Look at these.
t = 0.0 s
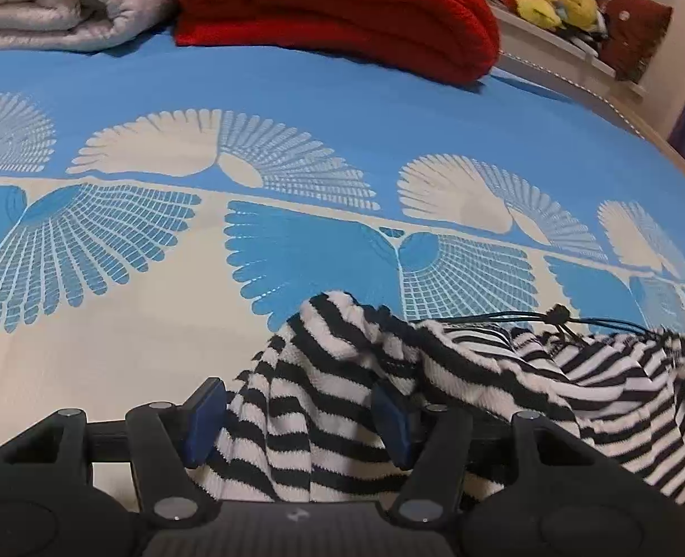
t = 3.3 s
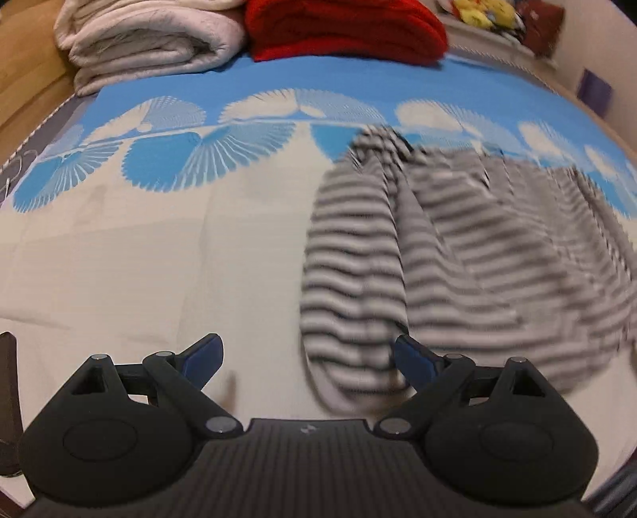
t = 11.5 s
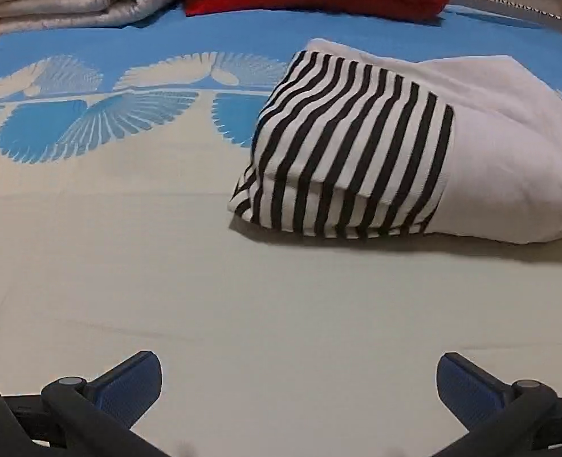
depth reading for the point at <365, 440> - 8.4 in
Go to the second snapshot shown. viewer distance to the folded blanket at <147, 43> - 21.4 in
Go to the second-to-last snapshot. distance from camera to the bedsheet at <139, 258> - 10.7 in
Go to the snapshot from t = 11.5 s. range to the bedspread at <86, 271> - 11.8 in
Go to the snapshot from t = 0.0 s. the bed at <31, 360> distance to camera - 7.2 in
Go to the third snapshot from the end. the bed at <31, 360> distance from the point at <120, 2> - 21.2 in
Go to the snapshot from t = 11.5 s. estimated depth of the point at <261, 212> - 12.4 in
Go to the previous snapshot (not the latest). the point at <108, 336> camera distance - 8.6 in
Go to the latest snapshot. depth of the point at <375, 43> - 27.3 in
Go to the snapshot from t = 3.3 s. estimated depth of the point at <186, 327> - 9.1 in
